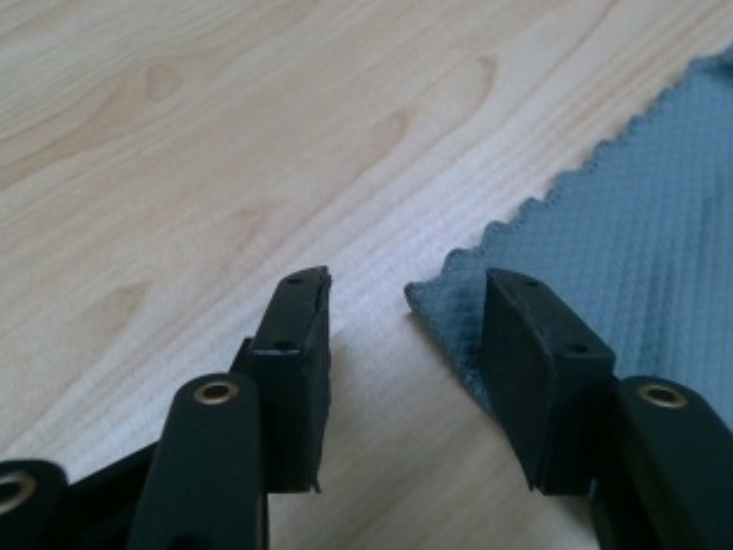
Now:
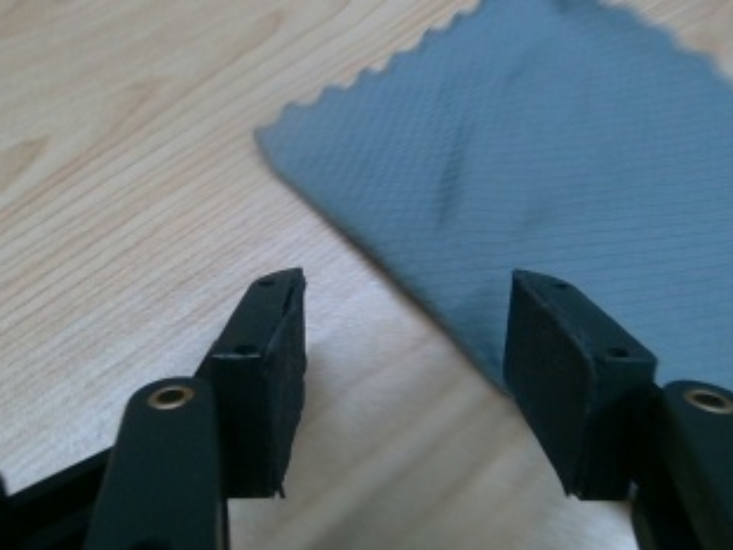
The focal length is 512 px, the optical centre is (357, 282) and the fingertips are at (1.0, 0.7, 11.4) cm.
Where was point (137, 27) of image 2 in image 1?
[240, 130]
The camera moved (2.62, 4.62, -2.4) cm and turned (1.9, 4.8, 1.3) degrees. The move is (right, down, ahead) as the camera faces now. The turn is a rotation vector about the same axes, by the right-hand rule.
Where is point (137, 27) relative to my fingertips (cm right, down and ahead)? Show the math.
In image 1: (240, 130)
Lens distortion: small
Without the rotation = (240, 130) rotated by (-1.9, -4.8, -1.3) degrees = (192, 148)
Shift in y = 148 − 27 = 121 px
Pixels from centre = 148 − 282 = -134 px
Depth = (focal length × move down − pixels from centre × move ahead) / shift = (512 × 4.62 − (-134) × (-2.4)) / 121 = (2365.44 − 321.6) / 121 = 2043.84 / 121 = 16.9 cm
Right of the camera = (x − centre x) × depth / focal length = (137 − 357) × 16.9 / 512 = -7.3 cm
Down from the camera = (y − centre y) × depth / focal length = (27 − 282) × 16.9 / 512 = -8.4 cm
From the fingertips = (right, down, depth) − fingertips = (-7.3, -8.4, 16.9) − (1.0, 0.7, 11.4) = (-8.3, -9.1, 5.5) cm
Would the fingertips close on that exact spot? no
